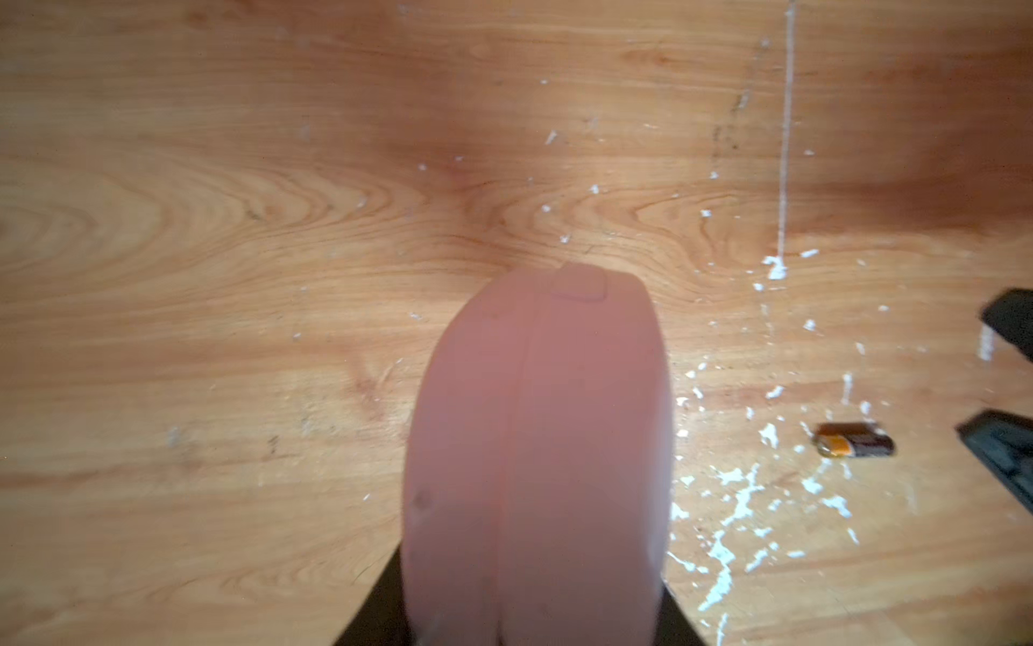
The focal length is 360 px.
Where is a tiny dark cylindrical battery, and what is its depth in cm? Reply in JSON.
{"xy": [858, 438], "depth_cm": 24.1}
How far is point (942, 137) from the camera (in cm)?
20.3
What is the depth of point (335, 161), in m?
0.169
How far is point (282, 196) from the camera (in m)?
0.170
